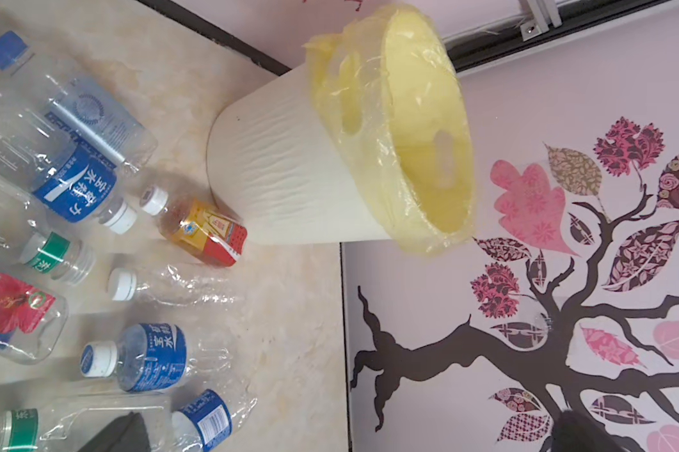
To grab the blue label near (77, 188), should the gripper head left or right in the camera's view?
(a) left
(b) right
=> (a)
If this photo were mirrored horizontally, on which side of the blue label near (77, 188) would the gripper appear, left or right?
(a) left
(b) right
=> (a)
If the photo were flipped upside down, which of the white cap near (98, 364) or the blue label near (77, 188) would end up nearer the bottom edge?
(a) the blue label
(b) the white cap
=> (a)
